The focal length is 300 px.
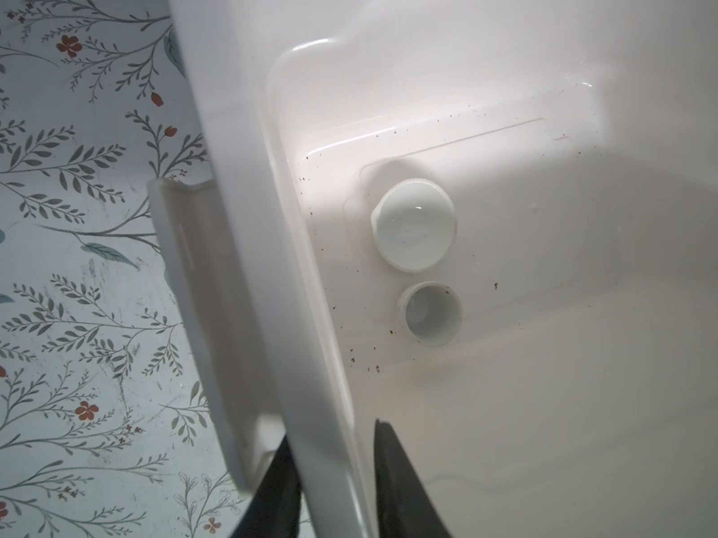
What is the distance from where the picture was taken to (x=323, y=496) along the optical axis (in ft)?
0.238

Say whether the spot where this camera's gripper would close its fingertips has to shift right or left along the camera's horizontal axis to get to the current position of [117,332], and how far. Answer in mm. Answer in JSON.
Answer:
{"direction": "left", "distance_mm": 175}

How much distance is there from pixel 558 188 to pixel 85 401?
16.38 inches

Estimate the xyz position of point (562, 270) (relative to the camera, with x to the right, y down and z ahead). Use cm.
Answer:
(17.7, 0.1, 27.8)

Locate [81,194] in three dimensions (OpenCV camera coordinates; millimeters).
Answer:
(-203, -51, 208)

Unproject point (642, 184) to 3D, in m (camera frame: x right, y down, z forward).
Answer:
(0.240, -0.068, 0.274)

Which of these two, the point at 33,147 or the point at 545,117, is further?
the point at 545,117

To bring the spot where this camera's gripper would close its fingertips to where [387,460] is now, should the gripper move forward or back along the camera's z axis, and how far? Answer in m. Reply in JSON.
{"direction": "back", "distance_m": 0.017}

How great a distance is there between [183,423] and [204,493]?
2.21 inches

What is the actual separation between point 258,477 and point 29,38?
311mm

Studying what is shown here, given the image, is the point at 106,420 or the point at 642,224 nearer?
the point at 106,420

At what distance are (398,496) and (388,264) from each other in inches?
7.29

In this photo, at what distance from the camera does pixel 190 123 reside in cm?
22.1

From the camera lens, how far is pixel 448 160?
0.834 feet

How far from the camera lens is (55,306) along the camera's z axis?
207 mm

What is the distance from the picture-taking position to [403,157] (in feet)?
0.806

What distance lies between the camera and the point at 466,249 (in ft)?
0.853

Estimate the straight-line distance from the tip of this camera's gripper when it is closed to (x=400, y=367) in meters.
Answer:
0.165

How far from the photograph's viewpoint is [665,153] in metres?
0.256

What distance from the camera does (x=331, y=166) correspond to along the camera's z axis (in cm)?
23.5

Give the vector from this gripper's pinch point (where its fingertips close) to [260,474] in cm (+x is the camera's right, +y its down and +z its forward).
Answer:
(-2.6, 1.4, 0.6)

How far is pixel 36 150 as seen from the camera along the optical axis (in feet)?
0.659

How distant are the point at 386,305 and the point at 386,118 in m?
0.138

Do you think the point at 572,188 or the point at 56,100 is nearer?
the point at 56,100

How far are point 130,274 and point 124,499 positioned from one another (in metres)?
0.163
